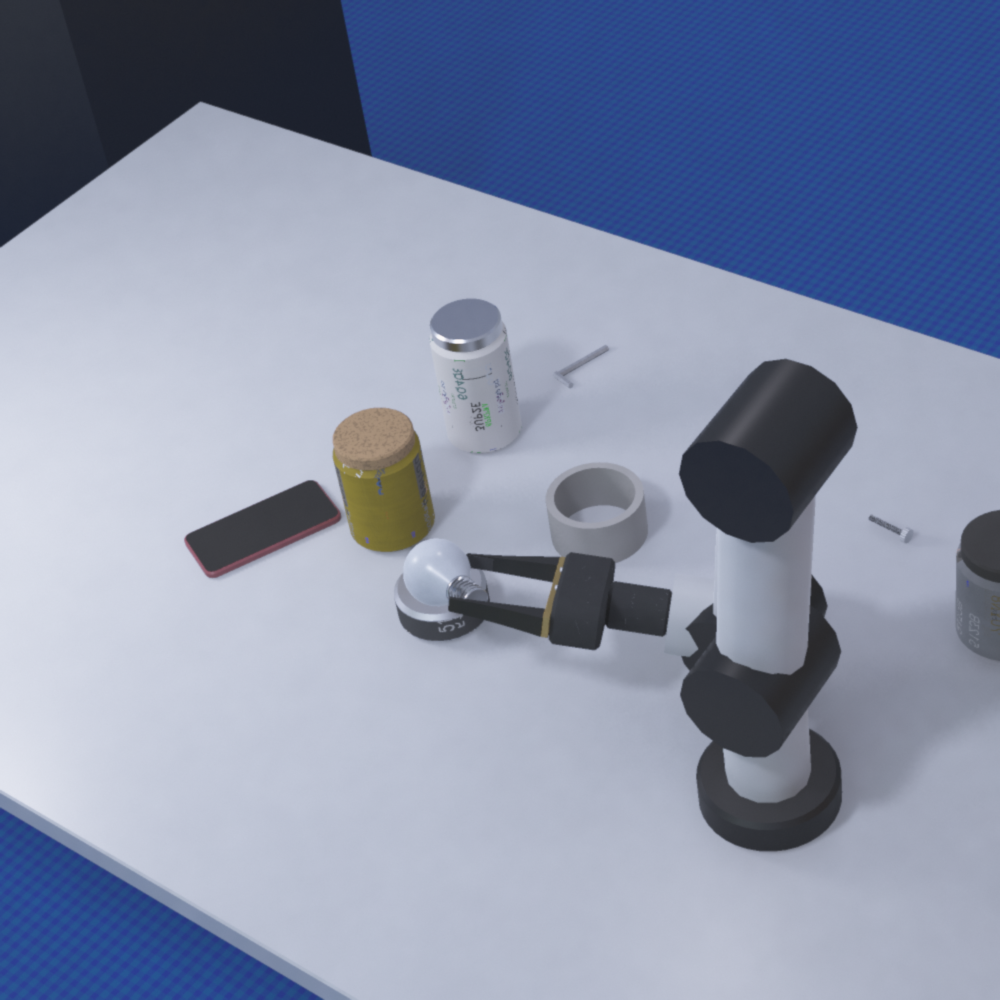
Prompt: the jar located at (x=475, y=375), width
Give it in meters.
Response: 0.07

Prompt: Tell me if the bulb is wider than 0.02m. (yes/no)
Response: yes

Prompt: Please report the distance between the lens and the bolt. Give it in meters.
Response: 1.98

